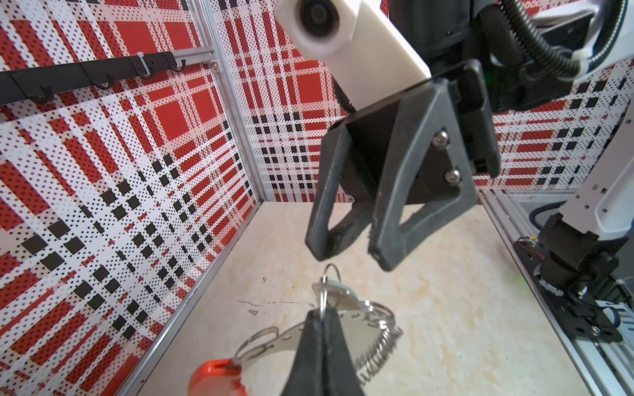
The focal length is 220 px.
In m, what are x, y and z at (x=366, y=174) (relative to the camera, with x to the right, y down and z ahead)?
(0.031, -0.014, 0.154)

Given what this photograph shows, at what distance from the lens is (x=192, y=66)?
0.56m

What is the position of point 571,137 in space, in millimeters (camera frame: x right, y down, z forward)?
(639, -141, 568)

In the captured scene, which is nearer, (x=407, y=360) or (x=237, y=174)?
(x=407, y=360)

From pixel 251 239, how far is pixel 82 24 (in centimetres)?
51.7

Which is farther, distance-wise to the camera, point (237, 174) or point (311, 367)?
point (237, 174)

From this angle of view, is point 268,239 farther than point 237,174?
No

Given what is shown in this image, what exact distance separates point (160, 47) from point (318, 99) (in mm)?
380

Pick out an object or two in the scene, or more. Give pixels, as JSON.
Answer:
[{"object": "split ring", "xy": [323, 294]}]

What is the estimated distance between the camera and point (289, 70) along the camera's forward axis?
615mm

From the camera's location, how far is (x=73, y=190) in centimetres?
35.4

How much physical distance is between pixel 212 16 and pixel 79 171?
1.526 feet

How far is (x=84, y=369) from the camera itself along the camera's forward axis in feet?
1.25

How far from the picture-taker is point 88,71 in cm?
32.8

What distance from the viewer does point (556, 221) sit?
36.9 centimetres

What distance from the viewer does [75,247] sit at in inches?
14.23

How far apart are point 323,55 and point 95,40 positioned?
18.95 inches

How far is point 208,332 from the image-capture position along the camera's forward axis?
459mm
